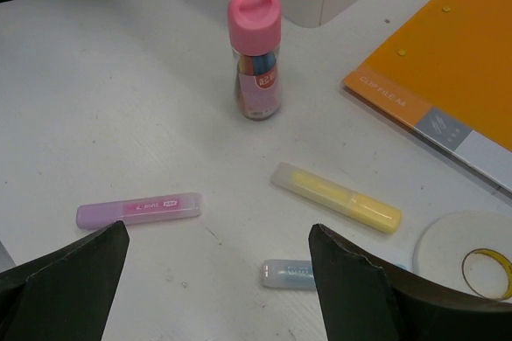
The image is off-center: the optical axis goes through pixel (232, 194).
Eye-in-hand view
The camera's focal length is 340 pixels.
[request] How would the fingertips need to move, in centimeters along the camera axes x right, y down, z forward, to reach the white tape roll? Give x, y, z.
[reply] (20.5, 2.7, 13.5)
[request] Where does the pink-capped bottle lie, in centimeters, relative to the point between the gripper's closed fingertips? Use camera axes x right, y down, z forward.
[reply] (2.5, -13.0, 12.7)
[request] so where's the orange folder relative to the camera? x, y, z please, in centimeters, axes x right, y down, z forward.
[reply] (23.2, -14.4, 35.9)
